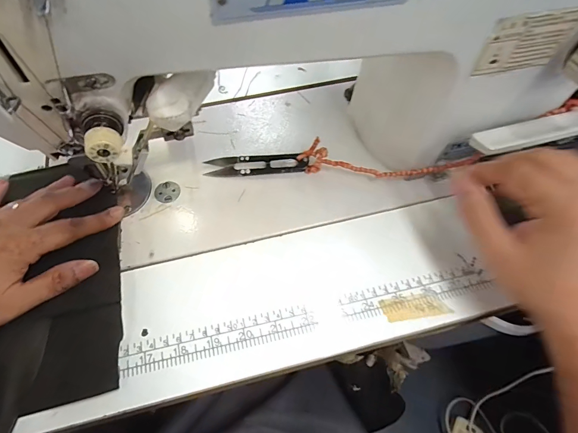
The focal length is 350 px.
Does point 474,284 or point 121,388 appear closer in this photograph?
point 121,388

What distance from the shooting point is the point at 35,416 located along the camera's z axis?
8.89 inches

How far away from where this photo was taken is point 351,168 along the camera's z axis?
340mm

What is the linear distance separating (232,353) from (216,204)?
5.33 inches

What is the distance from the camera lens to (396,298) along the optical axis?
0.289m

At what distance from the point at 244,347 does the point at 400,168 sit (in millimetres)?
216

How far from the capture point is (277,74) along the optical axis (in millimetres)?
422

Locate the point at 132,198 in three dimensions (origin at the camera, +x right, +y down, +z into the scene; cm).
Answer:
(-15.1, -1.7, 32.1)

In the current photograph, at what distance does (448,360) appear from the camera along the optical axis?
3.113 feet

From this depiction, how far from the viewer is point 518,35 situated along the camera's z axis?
23.6cm

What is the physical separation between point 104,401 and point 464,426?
36.07 inches

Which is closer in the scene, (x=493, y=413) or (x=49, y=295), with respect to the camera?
(x=49, y=295)

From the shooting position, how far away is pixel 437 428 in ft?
2.982

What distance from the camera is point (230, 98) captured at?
396 mm

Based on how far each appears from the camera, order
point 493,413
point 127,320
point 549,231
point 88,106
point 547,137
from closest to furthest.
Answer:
point 88,106 → point 549,231 → point 127,320 → point 547,137 → point 493,413

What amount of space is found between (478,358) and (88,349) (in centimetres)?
94.5

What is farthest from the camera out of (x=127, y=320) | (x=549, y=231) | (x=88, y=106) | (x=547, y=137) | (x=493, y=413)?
(x=493, y=413)

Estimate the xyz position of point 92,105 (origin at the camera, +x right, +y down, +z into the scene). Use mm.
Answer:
(-116, -66, 195)

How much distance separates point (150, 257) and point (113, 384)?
10.1cm

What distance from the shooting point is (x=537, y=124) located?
0.309 meters

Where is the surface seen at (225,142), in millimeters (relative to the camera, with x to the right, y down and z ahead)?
(-67, -78, 360)

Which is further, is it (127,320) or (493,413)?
(493,413)

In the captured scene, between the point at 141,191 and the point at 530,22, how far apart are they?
0.322 metres
